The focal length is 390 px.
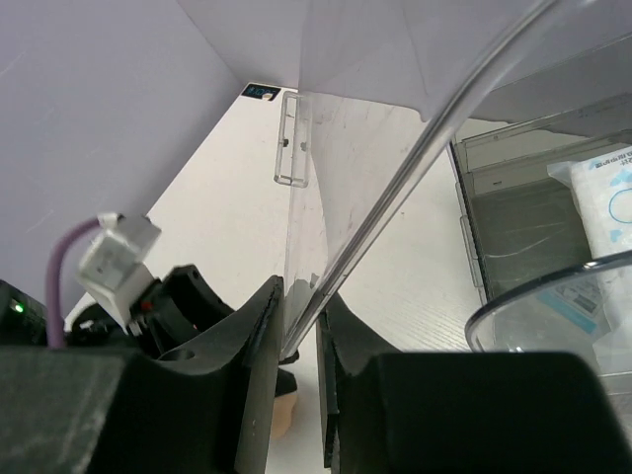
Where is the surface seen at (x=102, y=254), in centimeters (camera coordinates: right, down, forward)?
(-14.3, 0.8, 25.6)

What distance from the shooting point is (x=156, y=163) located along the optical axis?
2.650 ft

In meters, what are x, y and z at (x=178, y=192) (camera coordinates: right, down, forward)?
(-0.278, -0.102, 0.777)

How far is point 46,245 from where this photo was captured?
71.5cm

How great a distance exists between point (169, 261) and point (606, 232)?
2.057ft

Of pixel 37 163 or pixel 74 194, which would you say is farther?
pixel 74 194

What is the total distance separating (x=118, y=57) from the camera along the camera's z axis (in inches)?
27.31

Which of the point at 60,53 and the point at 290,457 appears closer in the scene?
the point at 290,457

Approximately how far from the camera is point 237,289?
1.887 ft

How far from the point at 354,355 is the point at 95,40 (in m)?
0.797

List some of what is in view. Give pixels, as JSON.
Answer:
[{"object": "clear lid", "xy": [355, 178]}]

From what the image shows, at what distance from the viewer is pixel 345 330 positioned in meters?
0.092

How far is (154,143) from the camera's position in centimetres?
79.0

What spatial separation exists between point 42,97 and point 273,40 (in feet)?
1.299

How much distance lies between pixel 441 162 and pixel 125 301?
41.8cm

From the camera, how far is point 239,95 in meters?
0.844

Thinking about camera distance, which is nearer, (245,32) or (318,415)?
(318,415)

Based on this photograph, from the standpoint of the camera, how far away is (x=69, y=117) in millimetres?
673
